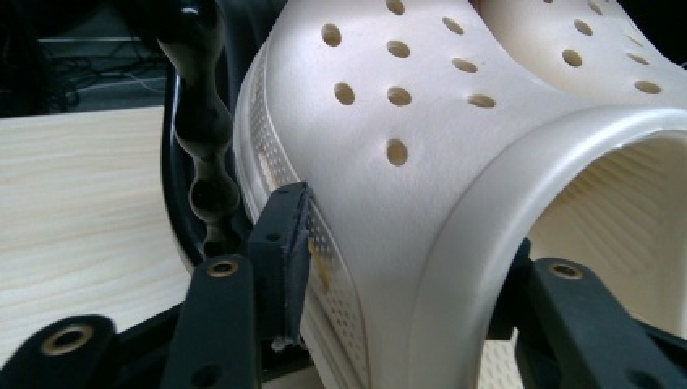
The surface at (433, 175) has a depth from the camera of 0.091 m.
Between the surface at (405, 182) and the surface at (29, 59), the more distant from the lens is the surface at (29, 59).
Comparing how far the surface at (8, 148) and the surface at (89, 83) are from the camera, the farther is the surface at (89, 83).
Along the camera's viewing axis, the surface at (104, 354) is 0.054 m out.
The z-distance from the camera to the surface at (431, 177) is 0.091 m.
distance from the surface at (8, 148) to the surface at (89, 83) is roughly 1.585 m
